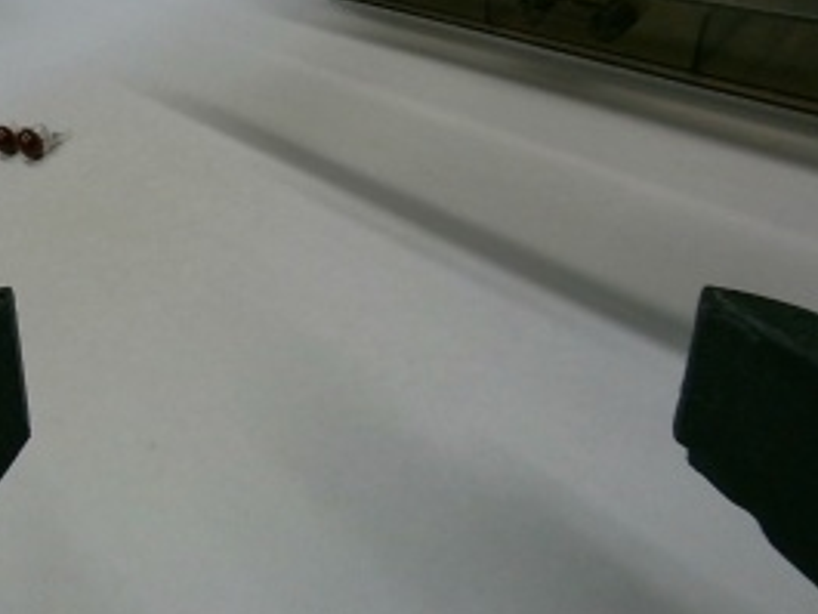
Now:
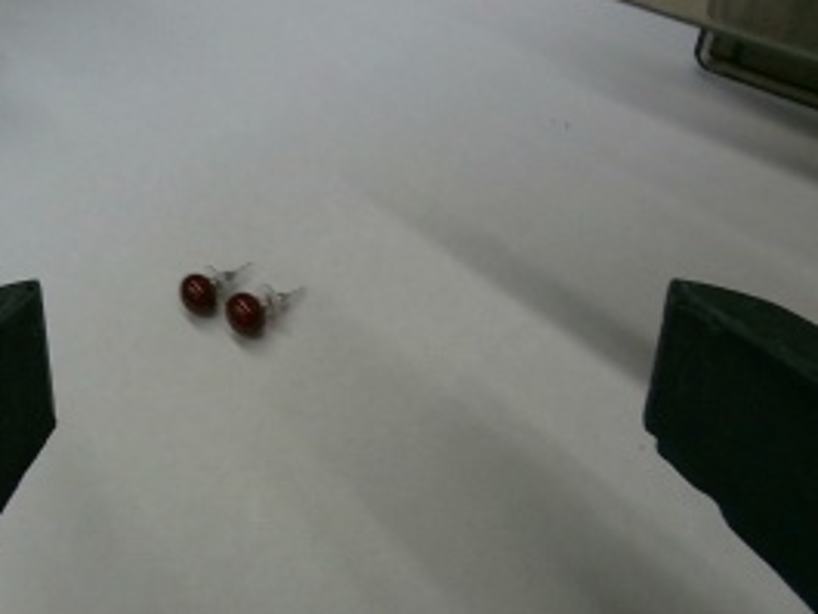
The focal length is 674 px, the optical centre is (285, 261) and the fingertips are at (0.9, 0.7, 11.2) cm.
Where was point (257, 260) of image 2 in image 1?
[48, 123]
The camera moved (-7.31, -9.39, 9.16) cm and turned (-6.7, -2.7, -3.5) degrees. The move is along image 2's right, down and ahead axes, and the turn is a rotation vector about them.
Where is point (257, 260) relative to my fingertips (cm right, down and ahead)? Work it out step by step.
Same point in image 1: (48, 123)
Lens distortion: small
With the camera's turn undone = (48, 123) rotated by (6.7, 2.7, 3.5) degrees = (87, 28)
Disparity in y = 28 - 260 = -232 px
Pixels from centre = 28 - 261 = -233 px
Depth = (focal length × move down - pixels from centre × move ahead) / disparity = (674 × (-9.39) - (-233) × 9.16) / (-232) = (-6328.86 - (-2134.28)) / (-232) = -4194.58 / (-232) = 18.1 cm
Right of the camera = (x - centre x) × depth / focal length = (257 - 285) × 18.1 / 674 = -0.8 cm
Down from the camera = (y - centre y) × depth / focal length = (260 - 261) × 18.1 / 674 = 0.0 cm
From the fingertips = (right, down, depth) - fingertips = (-0.8, 0.0, 18.1) - (0.9, 0.7, 11.2) = (-1.7, -0.7, 6.9) cm
Between the fingers? no
